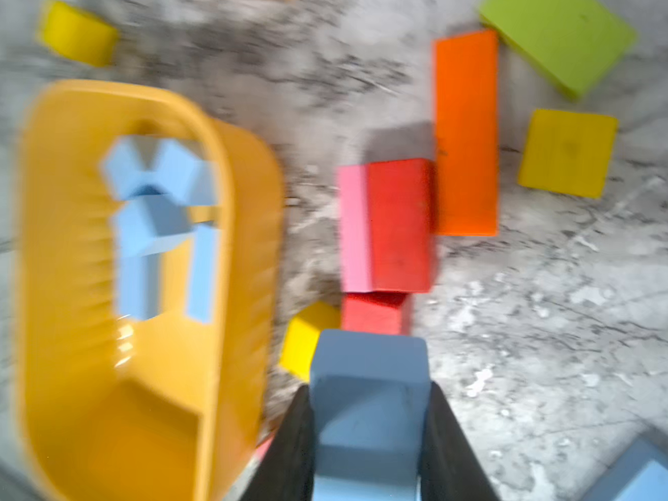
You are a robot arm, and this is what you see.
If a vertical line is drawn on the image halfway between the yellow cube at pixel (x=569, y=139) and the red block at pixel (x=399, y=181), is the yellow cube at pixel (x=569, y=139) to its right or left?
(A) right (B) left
A
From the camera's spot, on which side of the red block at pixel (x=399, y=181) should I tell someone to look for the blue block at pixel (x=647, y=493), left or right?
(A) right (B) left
A
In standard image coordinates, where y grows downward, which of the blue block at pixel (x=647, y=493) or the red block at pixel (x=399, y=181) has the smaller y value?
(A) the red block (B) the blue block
A
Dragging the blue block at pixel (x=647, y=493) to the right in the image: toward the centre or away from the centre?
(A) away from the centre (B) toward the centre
A
